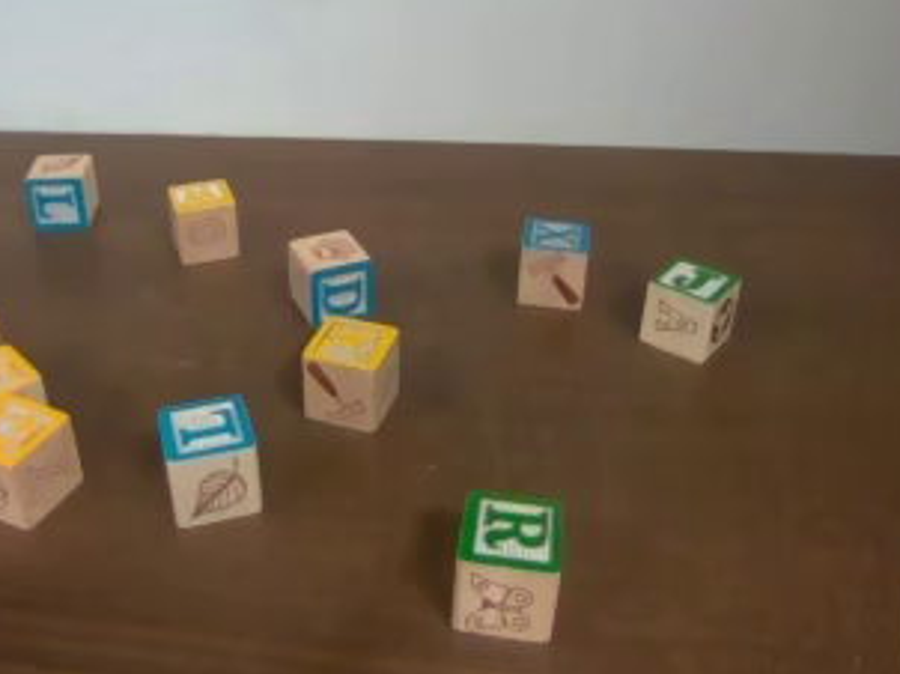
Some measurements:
**Check which of the small cube at (689, 308) and the block at (511, 547) is farther from the camera.**
the small cube

**How big is the block at (511, 547) along its longest side?**
4.2 cm

